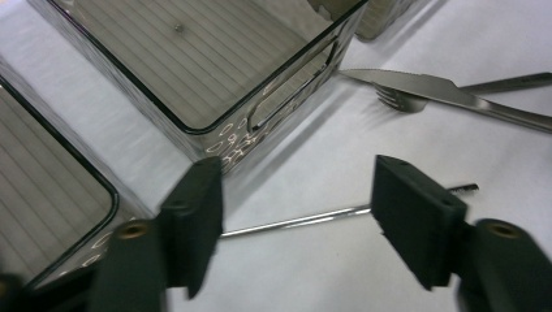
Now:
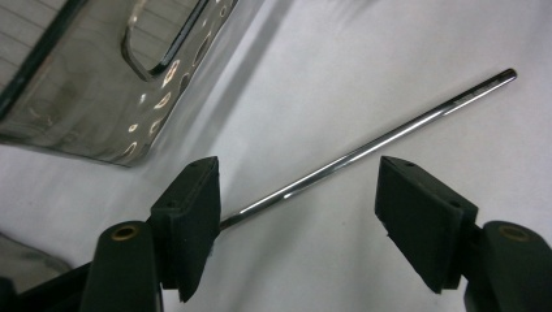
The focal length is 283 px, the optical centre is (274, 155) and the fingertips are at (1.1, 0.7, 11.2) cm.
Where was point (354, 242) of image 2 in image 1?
[342, 269]
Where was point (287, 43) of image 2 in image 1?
[327, 132]
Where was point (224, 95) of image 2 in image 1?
[281, 152]
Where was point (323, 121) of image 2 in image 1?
[339, 184]
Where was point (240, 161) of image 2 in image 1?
[280, 194]
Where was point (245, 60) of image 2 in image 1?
[299, 135]
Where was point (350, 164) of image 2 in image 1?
[351, 216]
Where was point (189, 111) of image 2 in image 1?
[258, 156]
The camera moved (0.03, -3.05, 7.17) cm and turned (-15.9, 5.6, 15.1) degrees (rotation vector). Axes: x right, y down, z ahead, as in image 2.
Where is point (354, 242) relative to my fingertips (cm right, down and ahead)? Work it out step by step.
Match in image 1: (342, 269)
Lens distortion: small
With the camera's turn undone = (342, 269) rotated by (15.9, -5.6, -15.1) degrees = (326, 168)
Parallax in y = 168 - 242 = -74 px
Pixels from centre = 168 - 155 = 13 px
Depth = (focal length * move down - pixels from centre * move ahead) / parallax = (283 * (-3.05) - 13 * 7.17) / (-74) = (-863.15 - 93.21) / (-74) = -956.36 / (-74) = 12.9 cm
Right of the camera = (x - centre x) * depth / focal length = (354 - 274) * 12.9 / 283 = 3.6 cm
Down from the camera = (y - centre y) * depth / focal length = (242 - 155) * 12.9 / 283 = 4.0 cm
Offset = (right, down, depth) - fingertips = (3.6, 4.0, 12.9) - (1.1, 0.7, 11.2) = (2.5, 3.3, 1.7) cm
Is that point where the fingertips would close? no
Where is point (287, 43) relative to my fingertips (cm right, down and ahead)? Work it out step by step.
Match in image 1: (327, 132)
Lens distortion: small
With the camera's turn undone = (327, 132) rotated by (15.9, -5.6, -15.1) degrees = (283, 40)
Parallax in x = 283 - 287 = -4 px, too small to triangulate
Depth by eye ~ 14.2 cm
Right of the camera = (x - centre x) * depth / focal length = (287 - 274) * 14.2 / 283 = 0.7 cm
Down from the camera = (y - centre y) * depth / focal length = (43 - 155) * 14.2 / 283 = -5.6 cm
Offset = (right, down, depth) - fingertips = (0.7, -5.6, 14.2) - (1.1, 0.7, 11.2) = (-0.4, -6.3, 3.0) cm
Is that point where the fingertips would close? no
